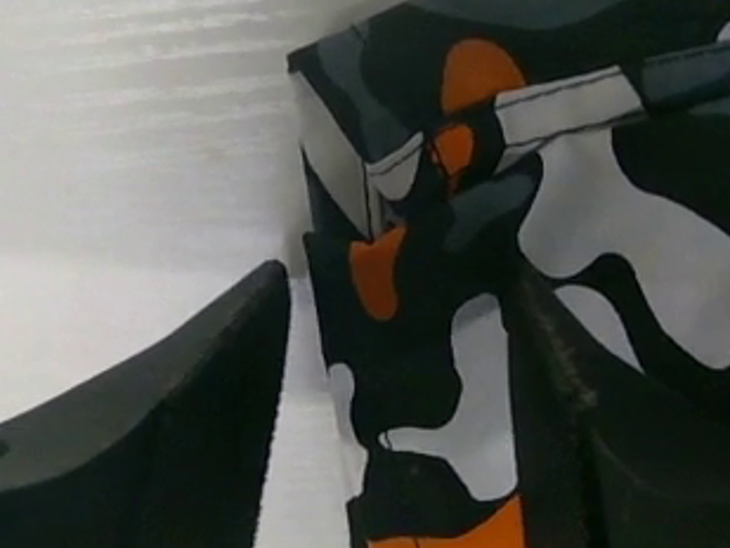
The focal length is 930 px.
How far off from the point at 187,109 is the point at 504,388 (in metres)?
0.067

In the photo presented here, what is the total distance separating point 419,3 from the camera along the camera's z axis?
127mm

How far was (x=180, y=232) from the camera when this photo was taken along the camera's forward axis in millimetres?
155

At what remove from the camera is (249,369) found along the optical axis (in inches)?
4.56

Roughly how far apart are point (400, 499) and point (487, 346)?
37 millimetres

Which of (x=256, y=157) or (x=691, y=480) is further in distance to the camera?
(x=256, y=157)

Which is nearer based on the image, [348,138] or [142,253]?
[348,138]

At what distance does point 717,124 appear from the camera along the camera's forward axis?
12.6cm

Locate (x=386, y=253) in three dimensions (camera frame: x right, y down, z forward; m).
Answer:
(0.003, -0.003, 0.145)

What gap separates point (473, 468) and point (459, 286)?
0.118 feet

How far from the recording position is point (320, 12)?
131 millimetres

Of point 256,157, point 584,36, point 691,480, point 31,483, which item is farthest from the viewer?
point 256,157

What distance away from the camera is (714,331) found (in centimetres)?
13.9

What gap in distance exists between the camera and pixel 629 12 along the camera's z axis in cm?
12.2

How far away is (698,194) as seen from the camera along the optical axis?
0.430ft

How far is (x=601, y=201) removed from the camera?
135mm

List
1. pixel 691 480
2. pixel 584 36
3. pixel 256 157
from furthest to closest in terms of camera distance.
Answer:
pixel 256 157, pixel 584 36, pixel 691 480

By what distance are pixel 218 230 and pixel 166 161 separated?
1.4 centimetres

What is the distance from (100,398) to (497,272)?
0.069 m

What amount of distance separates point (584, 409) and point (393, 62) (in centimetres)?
6.3

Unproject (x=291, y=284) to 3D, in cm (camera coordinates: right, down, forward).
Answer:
(-1.2, 0.1, 15.9)

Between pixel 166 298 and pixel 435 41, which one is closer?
pixel 435 41

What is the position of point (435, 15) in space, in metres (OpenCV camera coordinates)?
(0.010, -0.036, 0.127)
